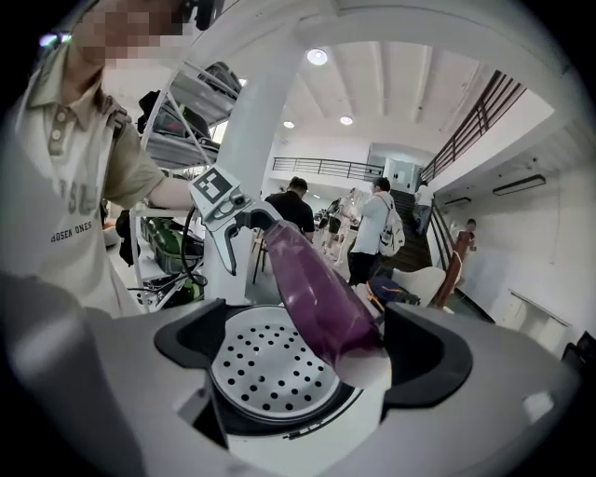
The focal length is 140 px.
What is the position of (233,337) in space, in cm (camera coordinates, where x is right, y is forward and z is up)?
(-14.1, 23.2, -21.0)

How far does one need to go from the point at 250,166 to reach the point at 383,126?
6.663 meters

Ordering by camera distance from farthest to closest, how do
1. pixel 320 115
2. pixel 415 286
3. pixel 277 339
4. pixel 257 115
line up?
pixel 320 115 → pixel 415 286 → pixel 257 115 → pixel 277 339

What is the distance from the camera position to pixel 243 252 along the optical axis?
37.19 inches

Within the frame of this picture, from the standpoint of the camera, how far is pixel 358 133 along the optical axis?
512.1 centimetres

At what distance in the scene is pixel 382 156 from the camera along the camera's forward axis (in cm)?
510.3

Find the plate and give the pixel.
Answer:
(264, 368)

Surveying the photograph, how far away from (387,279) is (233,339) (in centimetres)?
107.8

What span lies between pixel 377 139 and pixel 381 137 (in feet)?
0.585

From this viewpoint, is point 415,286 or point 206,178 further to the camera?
point 415,286

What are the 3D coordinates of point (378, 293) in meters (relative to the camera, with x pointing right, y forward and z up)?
(0.494, 0.803, -0.382)

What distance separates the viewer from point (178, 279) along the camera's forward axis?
758 millimetres

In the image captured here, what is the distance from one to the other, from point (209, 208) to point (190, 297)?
1.174m

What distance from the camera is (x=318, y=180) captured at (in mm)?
6362

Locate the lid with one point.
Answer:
(320,293)

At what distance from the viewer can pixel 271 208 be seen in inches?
11.26

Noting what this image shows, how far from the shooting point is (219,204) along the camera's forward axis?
0.219m

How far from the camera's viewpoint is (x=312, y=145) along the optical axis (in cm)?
626.1
